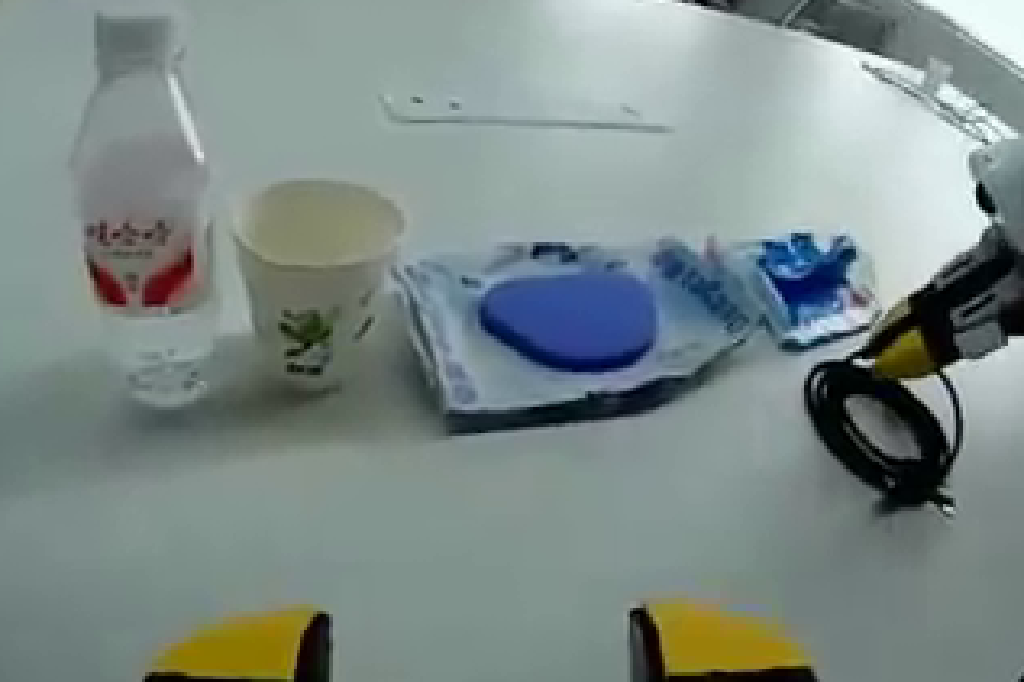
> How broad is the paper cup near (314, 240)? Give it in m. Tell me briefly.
A grasp on the paper cup near (314, 240) requires a jaw opening of about 0.059 m.
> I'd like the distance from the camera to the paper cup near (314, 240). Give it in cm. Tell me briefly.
From the viewpoint of this photo, the paper cup near (314, 240) is 30.7 cm away.
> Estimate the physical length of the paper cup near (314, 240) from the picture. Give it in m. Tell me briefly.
Judging from the image, the paper cup near (314, 240) is about 0.087 m long.
